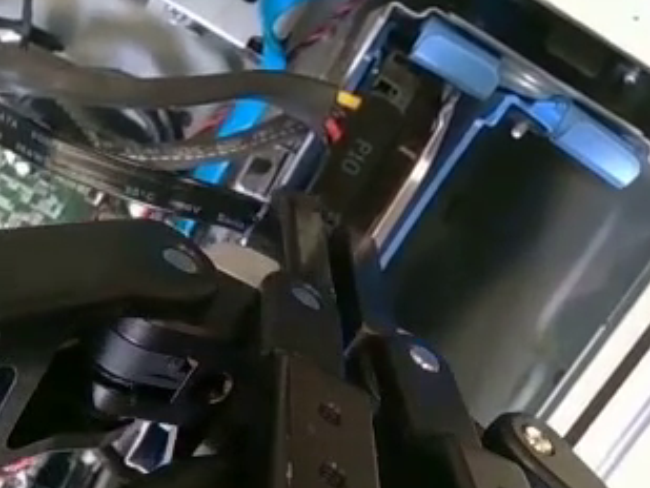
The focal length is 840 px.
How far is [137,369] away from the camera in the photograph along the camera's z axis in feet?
0.345

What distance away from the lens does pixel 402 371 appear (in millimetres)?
121

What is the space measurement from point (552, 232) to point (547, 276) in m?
0.016

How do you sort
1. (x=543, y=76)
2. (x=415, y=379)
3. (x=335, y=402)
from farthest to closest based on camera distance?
(x=543, y=76)
(x=415, y=379)
(x=335, y=402)

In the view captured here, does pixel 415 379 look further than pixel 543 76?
No

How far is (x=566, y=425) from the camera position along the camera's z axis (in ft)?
0.547

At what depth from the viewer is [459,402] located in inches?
4.68

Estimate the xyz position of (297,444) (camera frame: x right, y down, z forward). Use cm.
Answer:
(-0.3, 2.1, 8.6)

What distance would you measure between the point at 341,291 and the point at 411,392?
0.034 m

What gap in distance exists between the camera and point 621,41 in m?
0.147

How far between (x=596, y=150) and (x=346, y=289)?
0.185ft

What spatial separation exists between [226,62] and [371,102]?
0.514 ft

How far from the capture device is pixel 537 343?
193 mm

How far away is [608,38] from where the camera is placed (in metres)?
0.147

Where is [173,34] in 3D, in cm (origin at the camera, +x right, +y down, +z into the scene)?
(-5.6, -7.7, 30.8)

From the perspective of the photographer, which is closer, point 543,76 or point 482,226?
point 543,76

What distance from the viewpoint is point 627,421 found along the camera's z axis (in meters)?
0.343
